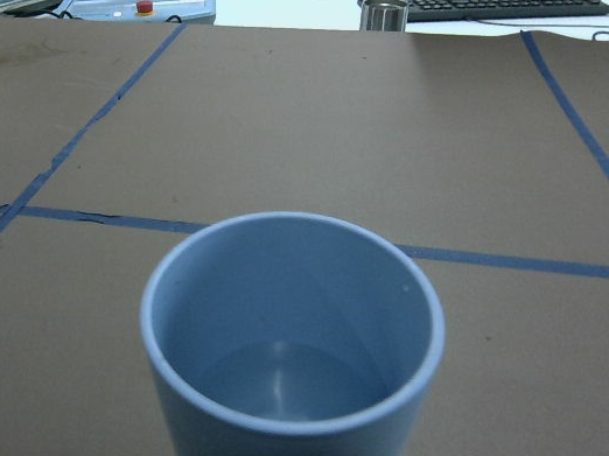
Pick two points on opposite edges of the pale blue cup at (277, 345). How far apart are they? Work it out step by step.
Actual size ≈ 7.3 cm
Endpoints: (145, 345), (442, 345)
Apparent size = 442 − 145 = 297 px
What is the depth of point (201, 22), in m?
0.96
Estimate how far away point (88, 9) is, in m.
1.00
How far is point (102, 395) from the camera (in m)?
0.24
